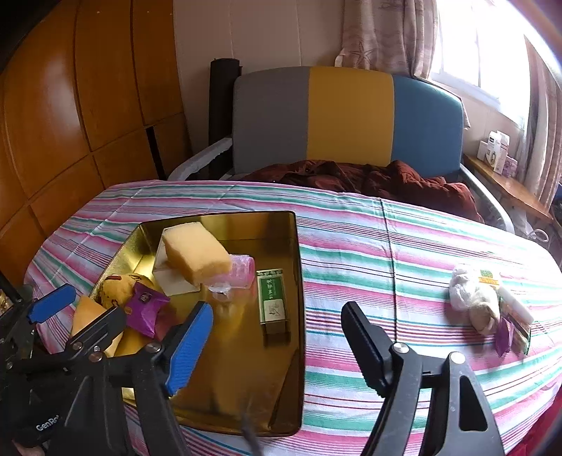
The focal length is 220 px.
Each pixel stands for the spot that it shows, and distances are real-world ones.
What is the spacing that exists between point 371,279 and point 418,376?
236 millimetres

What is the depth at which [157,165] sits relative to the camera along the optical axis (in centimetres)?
109.2

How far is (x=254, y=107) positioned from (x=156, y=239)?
832mm

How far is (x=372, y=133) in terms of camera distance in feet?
2.51

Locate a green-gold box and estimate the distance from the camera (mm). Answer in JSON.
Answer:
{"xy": [274, 301], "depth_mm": 222}

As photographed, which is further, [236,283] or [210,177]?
[210,177]

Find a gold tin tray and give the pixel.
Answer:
[295, 350]

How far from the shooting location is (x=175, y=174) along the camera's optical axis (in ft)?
2.29

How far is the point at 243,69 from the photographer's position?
0.93m

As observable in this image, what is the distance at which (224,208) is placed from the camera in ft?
1.42

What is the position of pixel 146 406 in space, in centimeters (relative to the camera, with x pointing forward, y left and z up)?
(4.2, 3.9, -4.8)

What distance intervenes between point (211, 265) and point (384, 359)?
0.643ft

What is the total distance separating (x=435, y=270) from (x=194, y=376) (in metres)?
0.37

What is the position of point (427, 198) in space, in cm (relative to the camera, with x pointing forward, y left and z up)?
(49.3, -43.0, 13.1)

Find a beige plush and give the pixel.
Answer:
(486, 309)

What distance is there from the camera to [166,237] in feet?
0.72

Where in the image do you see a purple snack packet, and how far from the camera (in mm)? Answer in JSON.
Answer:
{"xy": [145, 309], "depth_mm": 216}

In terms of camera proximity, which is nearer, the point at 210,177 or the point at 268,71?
the point at 268,71

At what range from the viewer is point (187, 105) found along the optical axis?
1.16 metres

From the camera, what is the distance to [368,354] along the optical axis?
74mm

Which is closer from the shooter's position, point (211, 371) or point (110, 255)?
point (211, 371)

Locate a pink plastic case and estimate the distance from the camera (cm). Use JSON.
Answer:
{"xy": [242, 272], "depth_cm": 26.0}

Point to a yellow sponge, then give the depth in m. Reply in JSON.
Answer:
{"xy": [195, 254], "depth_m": 0.222}
